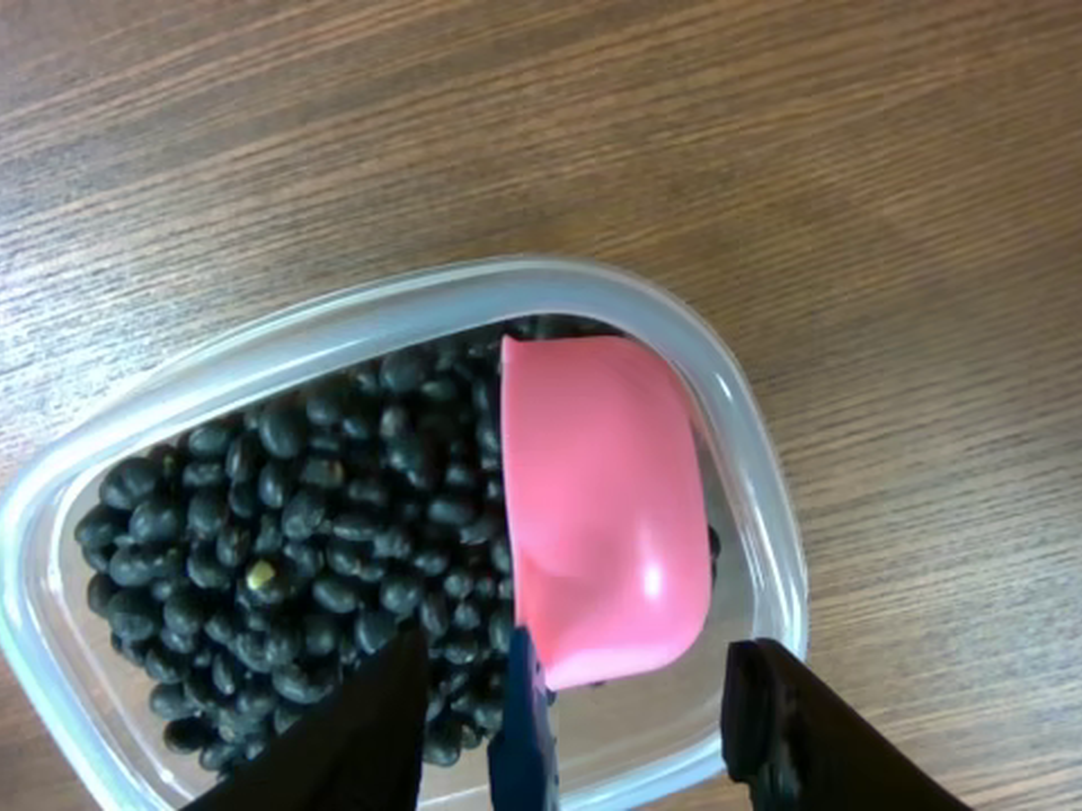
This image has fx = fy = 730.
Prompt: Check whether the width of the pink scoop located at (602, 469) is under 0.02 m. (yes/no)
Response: no

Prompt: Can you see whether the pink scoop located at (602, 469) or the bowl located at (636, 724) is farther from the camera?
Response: the bowl

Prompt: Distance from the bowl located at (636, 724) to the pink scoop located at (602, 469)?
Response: 0.064 m

